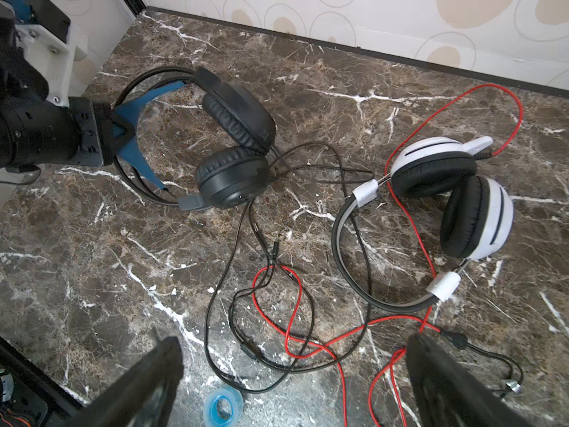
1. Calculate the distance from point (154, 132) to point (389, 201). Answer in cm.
46.9 cm
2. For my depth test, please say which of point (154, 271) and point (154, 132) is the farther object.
point (154, 132)
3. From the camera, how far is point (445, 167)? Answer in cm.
27.4 cm
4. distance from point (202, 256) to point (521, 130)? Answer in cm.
54.6 cm
